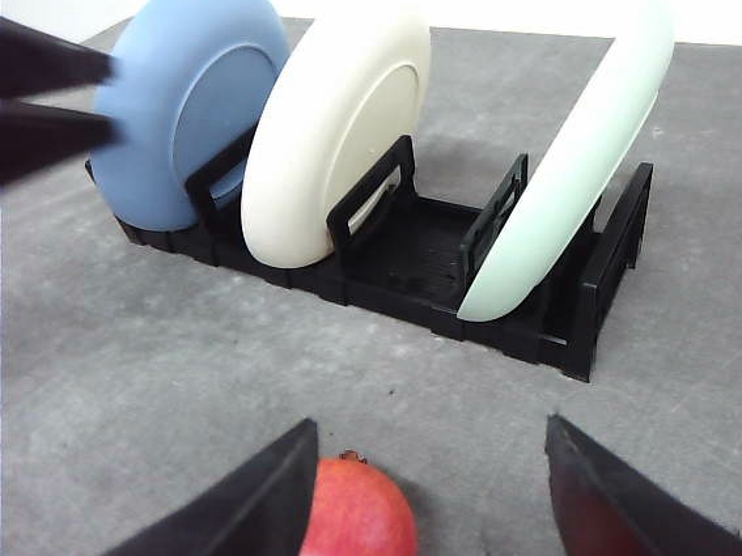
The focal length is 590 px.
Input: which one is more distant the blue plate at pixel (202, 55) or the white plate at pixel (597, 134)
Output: blue plate
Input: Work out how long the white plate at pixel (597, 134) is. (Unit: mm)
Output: 165
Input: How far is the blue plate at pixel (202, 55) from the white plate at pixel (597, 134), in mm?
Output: 259
